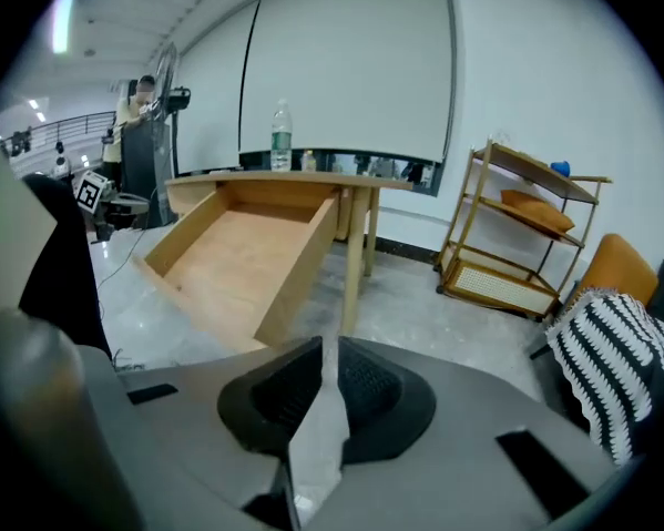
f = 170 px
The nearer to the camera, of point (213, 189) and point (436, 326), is point (213, 189).
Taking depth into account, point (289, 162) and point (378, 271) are 668 mm apart.
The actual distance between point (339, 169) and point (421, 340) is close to 1271 mm.
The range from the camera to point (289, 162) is 484 mm.
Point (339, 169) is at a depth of 1221 mm.
